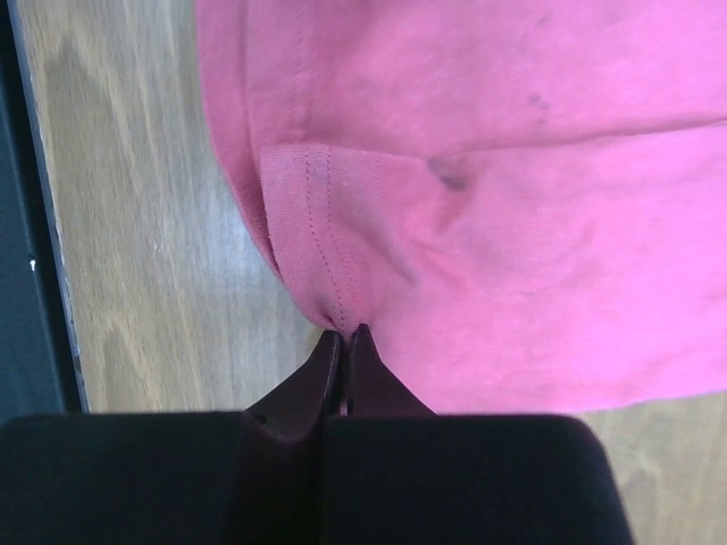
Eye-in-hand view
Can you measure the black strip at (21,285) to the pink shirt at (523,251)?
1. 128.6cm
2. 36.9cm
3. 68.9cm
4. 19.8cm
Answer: 4. 19.8cm
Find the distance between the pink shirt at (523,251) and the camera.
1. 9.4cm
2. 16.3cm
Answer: 2. 16.3cm
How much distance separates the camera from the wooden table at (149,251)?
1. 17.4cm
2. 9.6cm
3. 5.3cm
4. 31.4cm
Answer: 1. 17.4cm
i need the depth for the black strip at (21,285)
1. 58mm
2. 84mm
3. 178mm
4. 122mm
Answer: 3. 178mm
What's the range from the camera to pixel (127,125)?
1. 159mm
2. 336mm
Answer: 1. 159mm
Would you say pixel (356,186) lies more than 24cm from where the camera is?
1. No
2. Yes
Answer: 1. No
